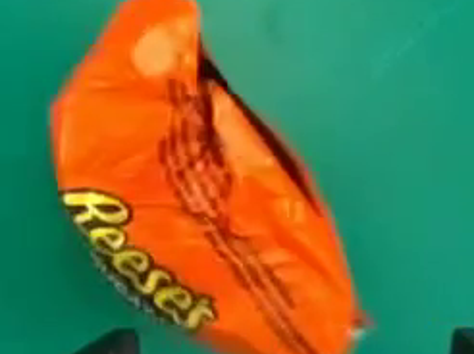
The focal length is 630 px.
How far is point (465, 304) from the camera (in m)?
0.140
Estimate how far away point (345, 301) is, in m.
0.106
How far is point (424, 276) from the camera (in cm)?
13.6
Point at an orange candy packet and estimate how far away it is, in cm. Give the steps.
Position in the image: (199, 199)
Endpoints: (102, 272), (289, 150)
Size in pixels = √((289 − 102)² + (272 − 150)²) = 223 px
True size ≈ 3.7 cm
Distance = focal length × true size / size in pixels = 630 × 3.7 / 223 = 10.5 cm
